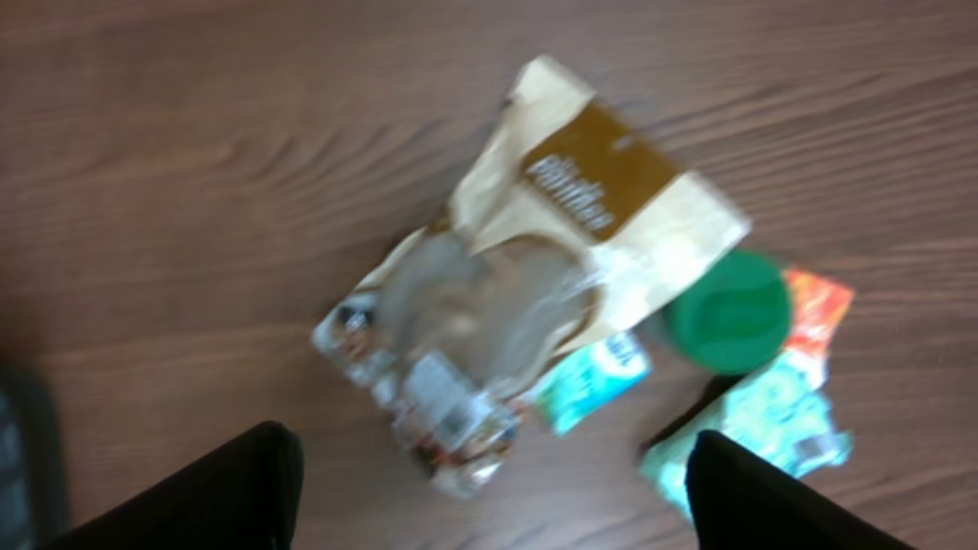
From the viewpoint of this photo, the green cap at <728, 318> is 25.5 centimeters away.
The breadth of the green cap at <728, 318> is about 6.1 centimeters.
